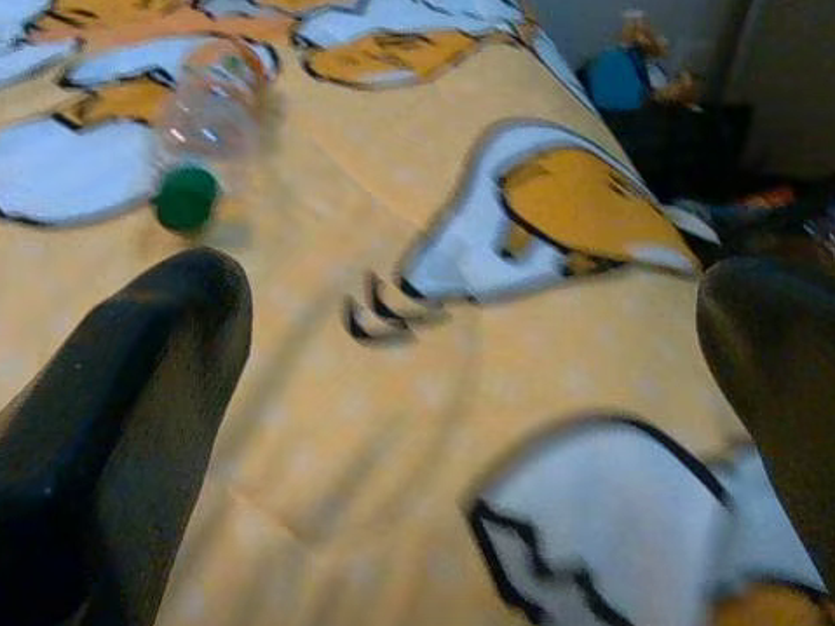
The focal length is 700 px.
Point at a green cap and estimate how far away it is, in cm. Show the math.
Pixel: (185, 196)
Edges: (172, 231), (197, 166)
Apparent size = √((197 − 172)² + (231 − 166)²) = 70 px
Actual size ≈ 2.9 cm
Distance from the camera = focal length × actual size ÷ apparent size = 700 × 2.9 ÷ 70 = 29.0 cm
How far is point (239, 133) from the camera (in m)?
0.364
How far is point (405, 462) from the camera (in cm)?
22.6
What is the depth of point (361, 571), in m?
0.209
